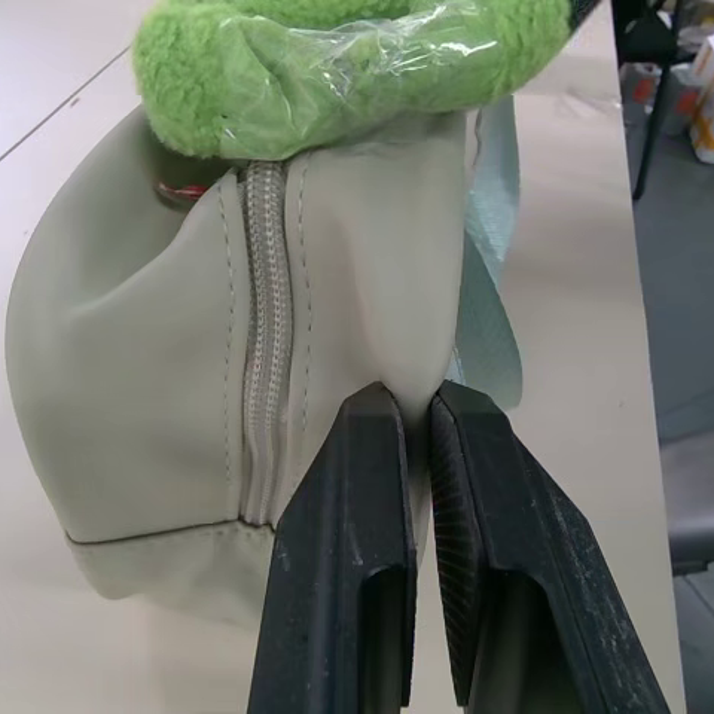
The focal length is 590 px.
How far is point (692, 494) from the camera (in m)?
0.451
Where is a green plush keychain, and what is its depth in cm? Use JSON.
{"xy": [241, 78], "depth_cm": 9.5}
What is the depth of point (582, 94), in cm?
46.8
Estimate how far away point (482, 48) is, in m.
0.095
